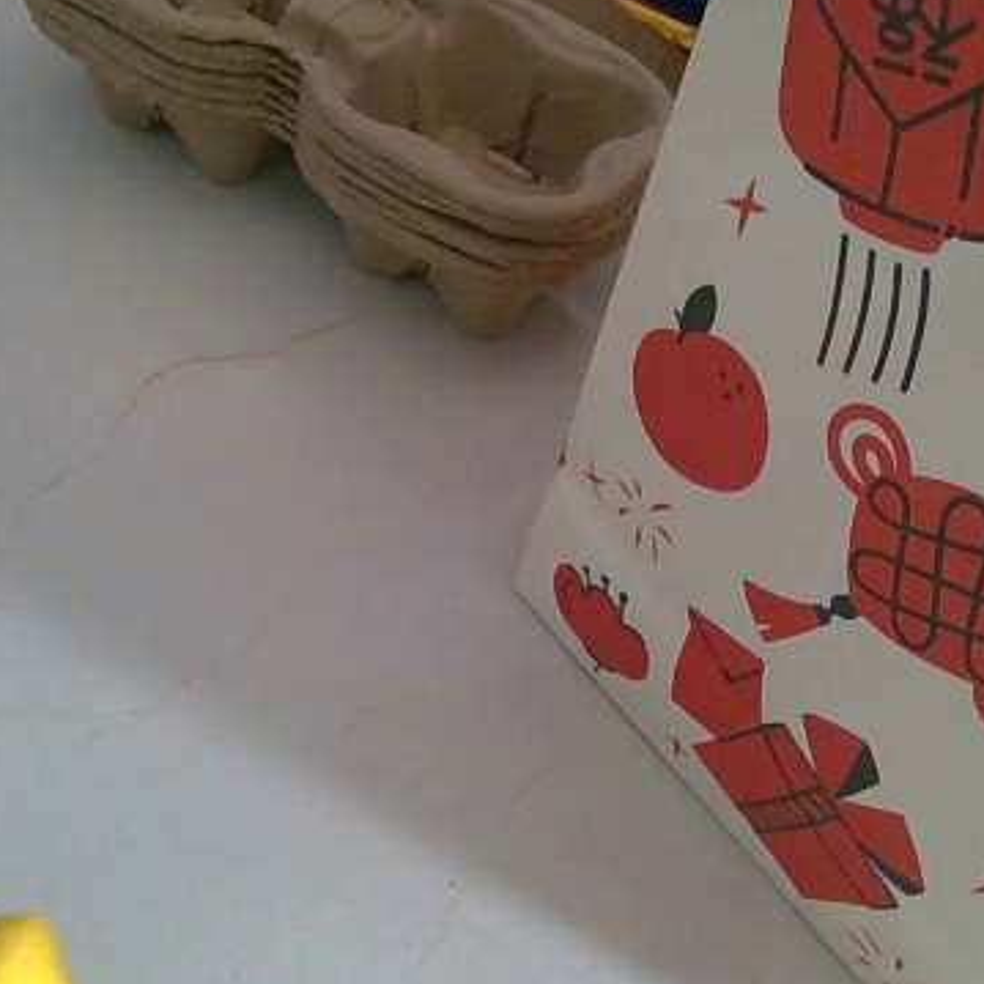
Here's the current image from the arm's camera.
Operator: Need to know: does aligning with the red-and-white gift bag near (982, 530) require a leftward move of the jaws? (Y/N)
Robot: N
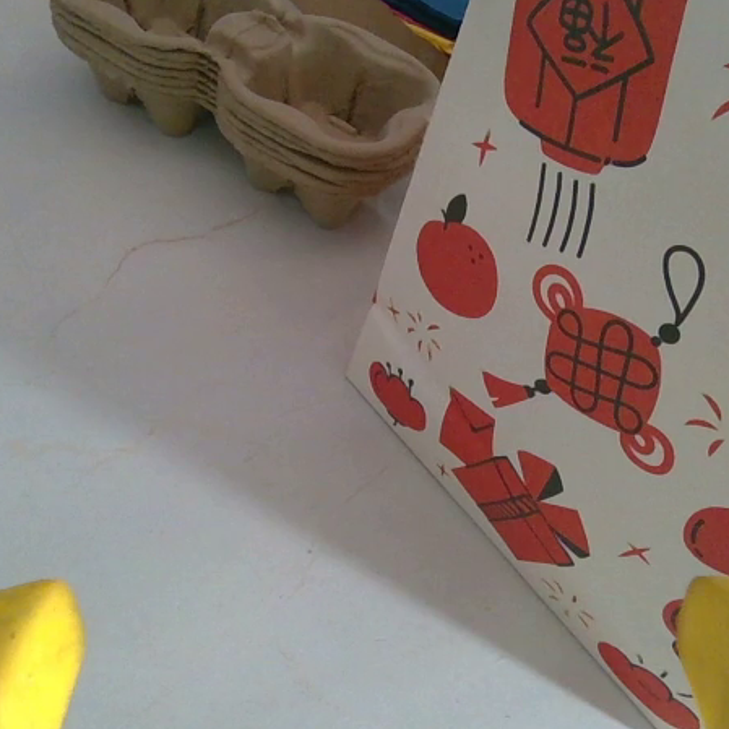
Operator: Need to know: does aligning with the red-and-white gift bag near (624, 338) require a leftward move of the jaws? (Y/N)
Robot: N
